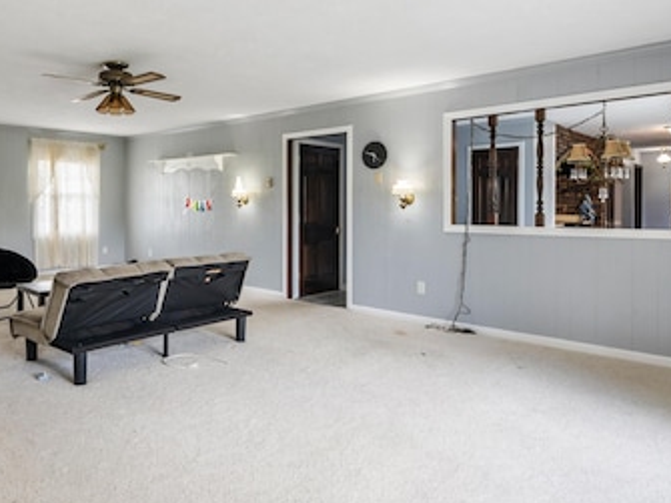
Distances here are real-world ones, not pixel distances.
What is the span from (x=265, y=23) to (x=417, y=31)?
1.09 metres

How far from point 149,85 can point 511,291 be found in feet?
13.1

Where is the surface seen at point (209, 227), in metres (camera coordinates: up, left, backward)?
(0.36, 1.90, -7.80)

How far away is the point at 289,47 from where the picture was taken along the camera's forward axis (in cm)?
407

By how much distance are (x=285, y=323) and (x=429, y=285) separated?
5.00 feet

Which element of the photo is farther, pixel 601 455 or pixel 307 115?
pixel 307 115

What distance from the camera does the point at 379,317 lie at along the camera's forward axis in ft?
20.2

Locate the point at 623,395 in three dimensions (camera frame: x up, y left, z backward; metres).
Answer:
(-0.89, -1.76, -4.07)

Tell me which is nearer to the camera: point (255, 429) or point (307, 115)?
point (255, 429)

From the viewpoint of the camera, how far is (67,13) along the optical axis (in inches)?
118

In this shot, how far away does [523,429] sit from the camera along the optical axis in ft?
11.0

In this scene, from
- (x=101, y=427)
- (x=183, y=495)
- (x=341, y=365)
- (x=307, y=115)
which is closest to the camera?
(x=183, y=495)

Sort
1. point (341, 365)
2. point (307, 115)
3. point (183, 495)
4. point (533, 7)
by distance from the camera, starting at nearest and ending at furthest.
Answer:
point (183, 495) < point (533, 7) < point (341, 365) < point (307, 115)

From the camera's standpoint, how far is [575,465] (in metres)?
2.98

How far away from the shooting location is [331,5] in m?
3.24

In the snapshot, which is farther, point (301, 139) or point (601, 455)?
point (301, 139)

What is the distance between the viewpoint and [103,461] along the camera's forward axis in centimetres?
249

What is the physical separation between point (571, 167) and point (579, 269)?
2.84 meters

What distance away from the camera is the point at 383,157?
19.8 feet

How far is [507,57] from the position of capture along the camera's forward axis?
15.5 feet

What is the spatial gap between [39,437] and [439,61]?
4.10m

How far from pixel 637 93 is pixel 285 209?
376 cm

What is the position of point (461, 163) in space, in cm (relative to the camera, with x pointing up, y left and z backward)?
(102, -133, -645)
